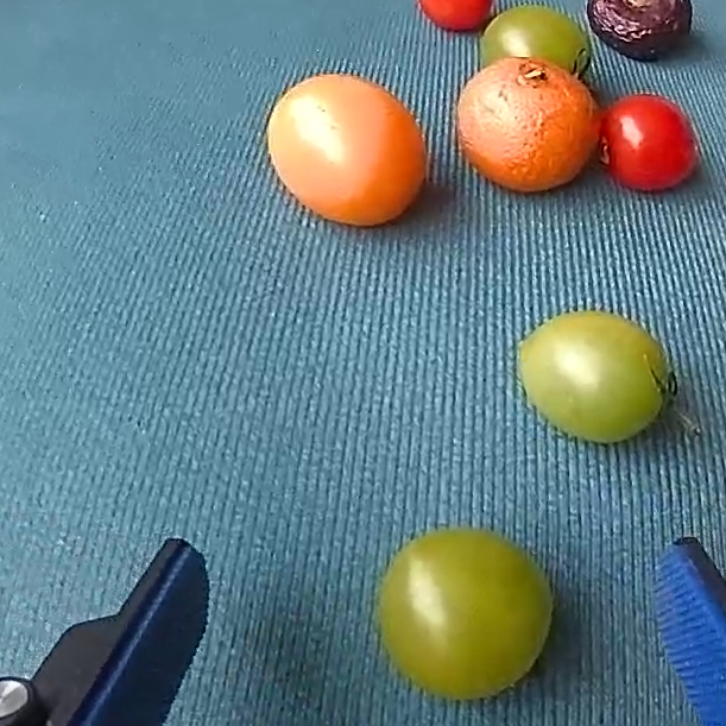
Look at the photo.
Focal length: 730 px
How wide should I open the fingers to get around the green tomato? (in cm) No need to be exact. 3 centimetres
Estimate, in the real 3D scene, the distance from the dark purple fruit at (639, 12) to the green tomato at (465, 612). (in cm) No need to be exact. 23 centimetres
